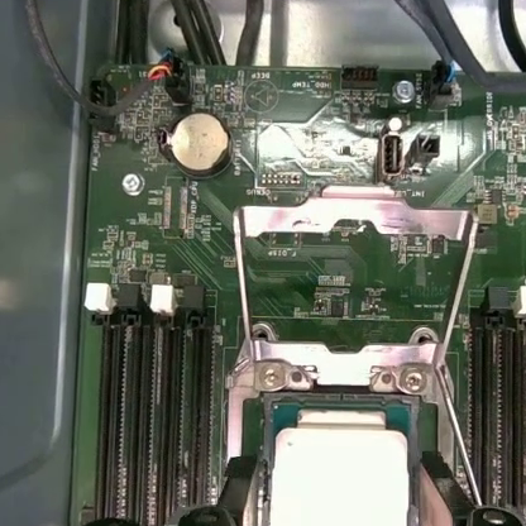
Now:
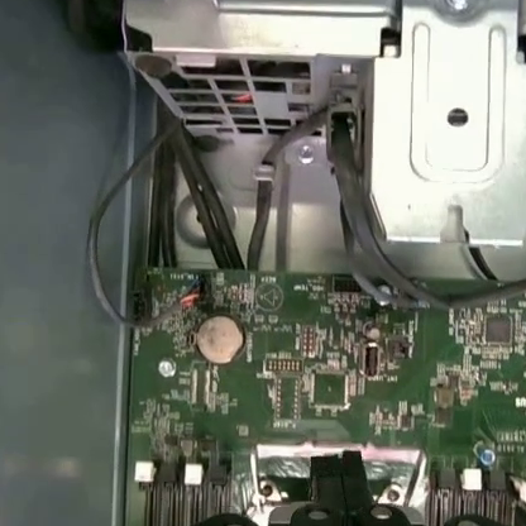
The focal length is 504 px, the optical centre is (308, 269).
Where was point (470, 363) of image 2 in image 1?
[516, 173]
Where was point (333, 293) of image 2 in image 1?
[340, 91]
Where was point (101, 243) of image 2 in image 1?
out of view
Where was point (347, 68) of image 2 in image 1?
out of view
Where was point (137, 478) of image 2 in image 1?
[90, 308]
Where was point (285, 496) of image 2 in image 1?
[284, 343]
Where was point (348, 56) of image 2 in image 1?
out of view
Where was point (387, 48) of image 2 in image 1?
out of view
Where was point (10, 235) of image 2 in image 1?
out of view
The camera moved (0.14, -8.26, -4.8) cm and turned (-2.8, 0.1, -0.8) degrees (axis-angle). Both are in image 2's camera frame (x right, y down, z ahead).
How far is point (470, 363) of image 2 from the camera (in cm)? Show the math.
In image 1: (516, 173)
Lens distortion: small
Corrected for the turn = (516, 173) rotated by (2.8, -0.1, 0.8) degrees = (519, 150)
Disparity in y = 150 - 363 = -213 px
Pixels from centre = 150 - 269 = -119 px
Depth = (focal length * move down - pixels from centre * move ahead) / disparity = (504 * (-8.26) - (-119) * (-4.8)) / (-213) = (-4163.04 - 571.2) / (-213) = -4734.24 / (-213) = 22.2 cm
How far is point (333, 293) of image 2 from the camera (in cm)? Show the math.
In image 1: (340, 91)
Lens distortion: small
Corrected for the turn = (340, 91) rotated by (2.8, -0.1, 0.8) degrees = (342, 63)
Disparity in y = 63 - 293 = -230 px
Pixels from centre = 63 - 269 = -206 px
Depth = (focal length * move down - pixels from centre * move ahead) / disparity = (504 * (-8.26) - (-206) * (-4.8)) / (-230) = (-4163.04 - 988.8) / (-230) = -5151.84 / (-230) = 22.4 cm
